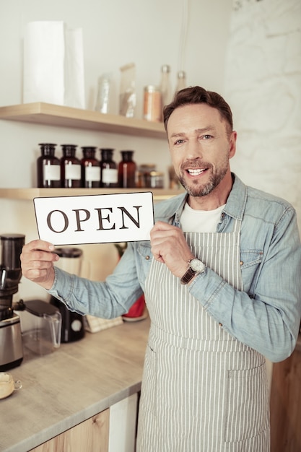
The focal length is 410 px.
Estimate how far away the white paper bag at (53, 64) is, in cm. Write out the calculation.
Edges: (53, 21), (53, 104)
True size ≈ 30.8 cm
Apparent size = 104 − 21 = 83 px
Distance = focal length × true size ÷ apparent size = 410 × 30.8 ÷ 83 = 152.1 cm
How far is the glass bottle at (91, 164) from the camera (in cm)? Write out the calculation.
Edges: (90, 146), (91, 188)
True size ≈ 17.4 cm
Apparent size = √((91 − 90)² + (188 − 146)²) = 42 px
Distance = focal length × true size ÷ apparent size = 410 × 17.4 ÷ 42 = 169.9 cm
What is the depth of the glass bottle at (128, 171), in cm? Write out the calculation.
Edges: (127, 150), (127, 188)
True size ≈ 17.4 cm
Apparent size = 188 − 150 = 38 px
Distance = focal length × true size ÷ apparent size = 410 × 17.4 ÷ 38 = 187.7 cm
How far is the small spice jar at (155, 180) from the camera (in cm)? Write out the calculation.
Edges: (145, 179), (164, 179)
True size ≈ 9.3 cm
Apparent size = 164 − 145 = 19 px
Distance = focal length × true size ÷ apparent size = 410 × 9.3 ÷ 19 = 200.7 cm
